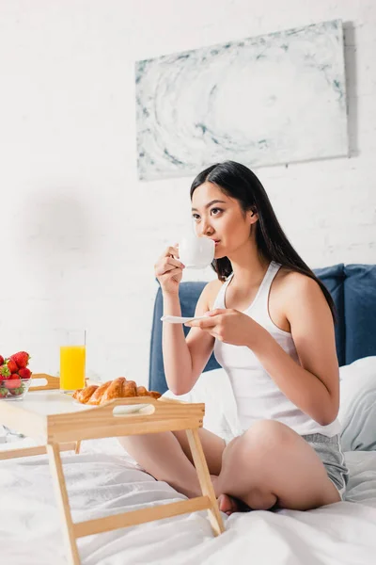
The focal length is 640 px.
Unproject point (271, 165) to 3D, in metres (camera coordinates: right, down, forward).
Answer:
(0.34, -0.47, 2.60)

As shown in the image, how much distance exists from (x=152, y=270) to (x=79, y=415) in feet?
5.76

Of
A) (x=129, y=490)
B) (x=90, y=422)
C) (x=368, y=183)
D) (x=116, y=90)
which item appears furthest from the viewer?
(x=116, y=90)

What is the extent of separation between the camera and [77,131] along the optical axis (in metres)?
3.07

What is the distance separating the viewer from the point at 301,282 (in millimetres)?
1544

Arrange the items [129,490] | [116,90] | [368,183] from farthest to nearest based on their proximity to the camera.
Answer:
[116,90]
[368,183]
[129,490]

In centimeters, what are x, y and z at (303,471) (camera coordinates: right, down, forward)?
(24, 39, 133)

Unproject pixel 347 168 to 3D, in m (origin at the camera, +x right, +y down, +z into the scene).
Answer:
(0.62, -0.44, 2.49)

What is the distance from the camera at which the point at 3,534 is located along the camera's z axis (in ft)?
3.78

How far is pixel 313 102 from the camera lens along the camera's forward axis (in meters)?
2.50

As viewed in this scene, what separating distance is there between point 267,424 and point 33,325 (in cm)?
201

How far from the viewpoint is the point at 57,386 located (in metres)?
1.92

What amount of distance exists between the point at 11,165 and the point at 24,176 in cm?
10

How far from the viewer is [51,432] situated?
112 centimetres

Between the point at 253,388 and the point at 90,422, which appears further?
the point at 253,388

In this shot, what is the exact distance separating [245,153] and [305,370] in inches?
55.8

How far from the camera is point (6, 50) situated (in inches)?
128

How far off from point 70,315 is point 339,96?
5.07ft

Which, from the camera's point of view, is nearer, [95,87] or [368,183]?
[368,183]

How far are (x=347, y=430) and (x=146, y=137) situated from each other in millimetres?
1584

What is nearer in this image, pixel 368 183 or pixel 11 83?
pixel 368 183

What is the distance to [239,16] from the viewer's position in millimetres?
2711

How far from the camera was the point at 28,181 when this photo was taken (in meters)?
3.18
